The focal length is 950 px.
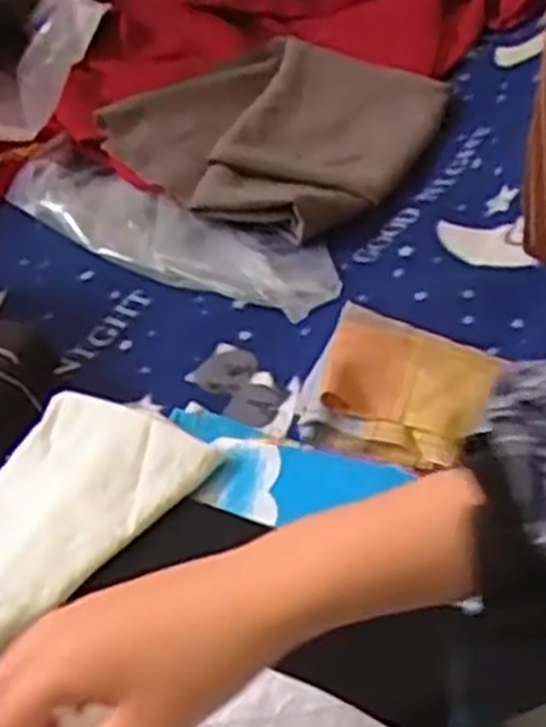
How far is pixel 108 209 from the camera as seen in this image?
85.9 centimetres

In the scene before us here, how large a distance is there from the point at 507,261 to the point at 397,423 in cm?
24.2

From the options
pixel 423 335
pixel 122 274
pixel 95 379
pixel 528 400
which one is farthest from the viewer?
pixel 122 274

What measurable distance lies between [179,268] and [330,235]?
0.132m

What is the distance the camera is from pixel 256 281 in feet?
2.538

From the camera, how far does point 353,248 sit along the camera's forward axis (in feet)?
2.728

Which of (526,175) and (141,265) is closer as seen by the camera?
(526,175)

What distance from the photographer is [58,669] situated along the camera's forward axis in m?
0.331

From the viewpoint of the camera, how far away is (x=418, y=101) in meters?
0.970

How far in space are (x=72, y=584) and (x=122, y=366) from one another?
25.0cm

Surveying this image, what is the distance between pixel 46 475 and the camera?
58.9cm

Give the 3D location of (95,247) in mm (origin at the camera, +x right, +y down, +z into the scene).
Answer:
(-154, -99, 834)

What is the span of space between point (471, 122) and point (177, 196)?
0.312m

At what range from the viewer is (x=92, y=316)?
771mm

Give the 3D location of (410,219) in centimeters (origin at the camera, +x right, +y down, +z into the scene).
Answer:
(12.2, -12.6, 86.7)

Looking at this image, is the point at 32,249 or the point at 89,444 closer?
the point at 89,444

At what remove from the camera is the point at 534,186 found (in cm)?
67.4

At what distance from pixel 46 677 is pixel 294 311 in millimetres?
466

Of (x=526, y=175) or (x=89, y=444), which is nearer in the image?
(x=89, y=444)

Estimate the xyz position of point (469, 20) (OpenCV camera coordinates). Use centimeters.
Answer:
(20.9, -36.3, 106.3)

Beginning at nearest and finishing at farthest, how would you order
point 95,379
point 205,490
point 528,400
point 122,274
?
1. point 528,400
2. point 205,490
3. point 95,379
4. point 122,274

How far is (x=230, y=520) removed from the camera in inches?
22.09
